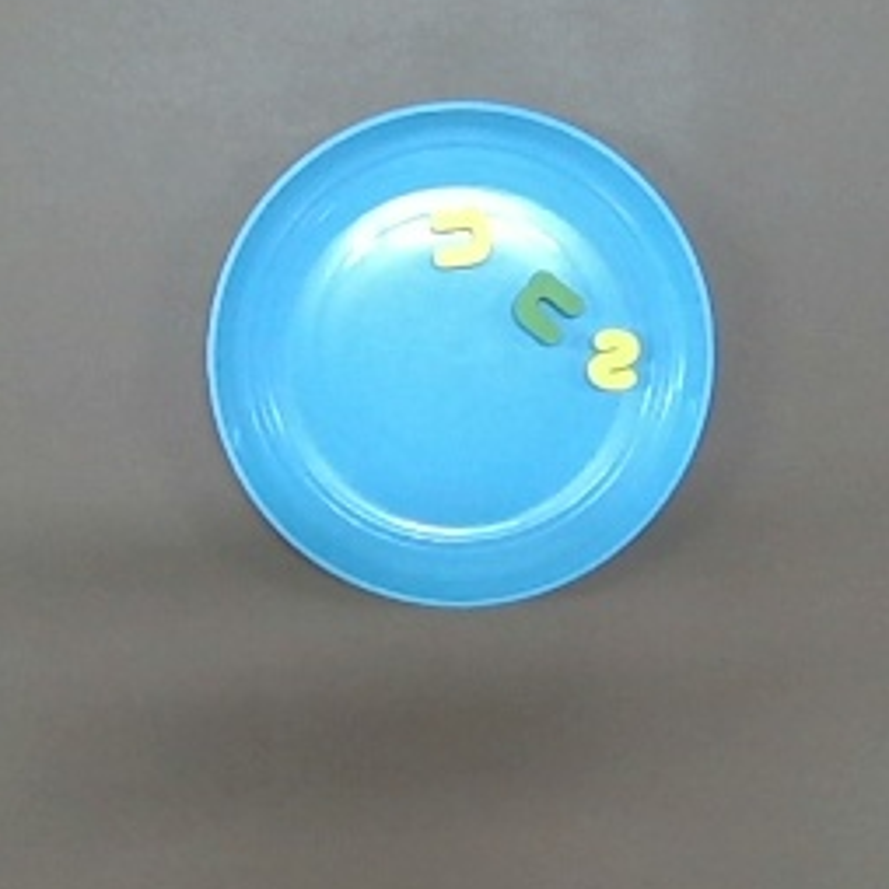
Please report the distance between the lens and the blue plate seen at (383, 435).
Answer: The depth is 54.9cm.
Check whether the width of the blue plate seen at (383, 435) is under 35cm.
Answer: yes
